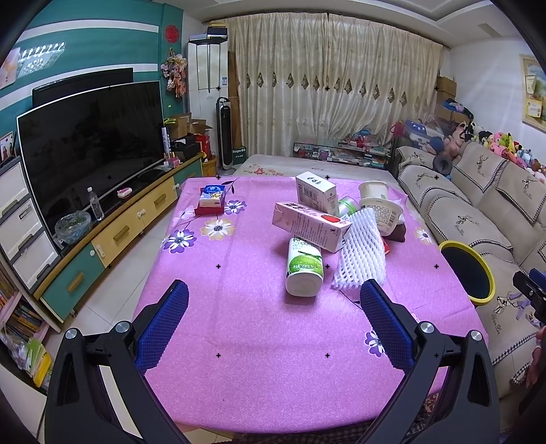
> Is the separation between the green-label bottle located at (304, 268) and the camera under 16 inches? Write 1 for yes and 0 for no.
1
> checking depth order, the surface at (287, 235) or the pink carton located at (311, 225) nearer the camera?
the pink carton located at (311, 225)
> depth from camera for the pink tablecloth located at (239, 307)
10.9 inches
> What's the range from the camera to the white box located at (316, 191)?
13.1 inches
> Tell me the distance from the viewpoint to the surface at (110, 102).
41.5 inches
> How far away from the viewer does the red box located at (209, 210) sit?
18.3 inches
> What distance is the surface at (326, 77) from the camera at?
86.9 inches
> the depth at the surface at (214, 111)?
88.7 inches
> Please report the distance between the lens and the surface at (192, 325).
9.7 inches
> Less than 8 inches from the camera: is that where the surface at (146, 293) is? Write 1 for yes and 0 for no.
0
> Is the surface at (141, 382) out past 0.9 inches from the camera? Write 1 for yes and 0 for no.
1
